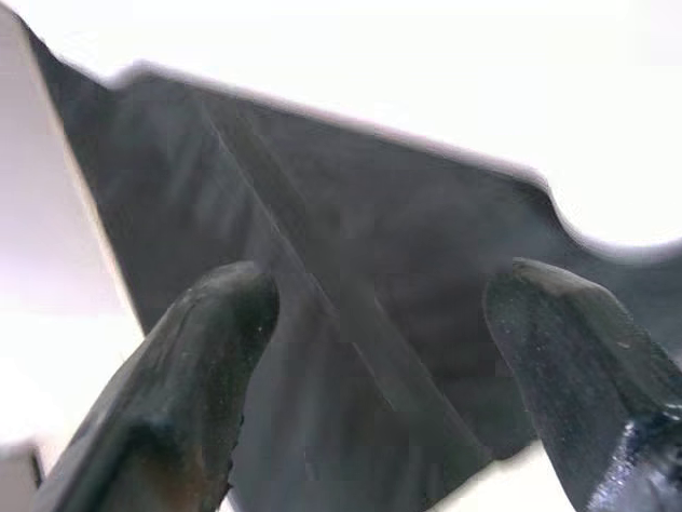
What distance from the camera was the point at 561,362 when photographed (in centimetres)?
7.1

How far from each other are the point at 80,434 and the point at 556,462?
0.075 metres

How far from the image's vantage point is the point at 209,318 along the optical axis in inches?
2.79

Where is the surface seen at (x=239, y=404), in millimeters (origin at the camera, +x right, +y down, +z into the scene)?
(-19, 27, 80)

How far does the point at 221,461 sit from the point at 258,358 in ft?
0.078

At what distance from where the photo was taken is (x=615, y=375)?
61 millimetres

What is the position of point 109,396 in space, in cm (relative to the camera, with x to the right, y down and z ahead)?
(-3.2, 1.9, 6.0)

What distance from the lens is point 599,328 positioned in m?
0.066

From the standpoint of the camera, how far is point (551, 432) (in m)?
0.074

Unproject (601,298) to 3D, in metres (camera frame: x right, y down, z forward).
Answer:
(0.042, 0.007, 0.071)

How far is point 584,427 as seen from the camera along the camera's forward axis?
6.6 cm

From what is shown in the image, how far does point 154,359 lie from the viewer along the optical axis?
0.063m

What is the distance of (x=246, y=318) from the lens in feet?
0.266

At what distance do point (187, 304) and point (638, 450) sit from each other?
0.070 metres

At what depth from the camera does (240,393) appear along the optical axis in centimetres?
8.0
